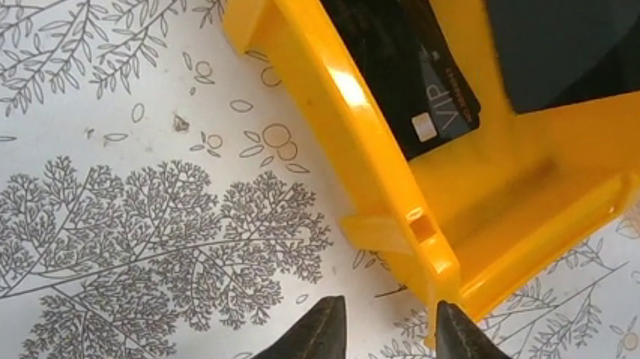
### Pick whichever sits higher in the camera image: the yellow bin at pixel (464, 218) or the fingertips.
The yellow bin at pixel (464, 218).

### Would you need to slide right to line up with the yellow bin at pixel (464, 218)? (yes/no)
Yes.

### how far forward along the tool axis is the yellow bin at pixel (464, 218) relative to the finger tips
0.10 m.

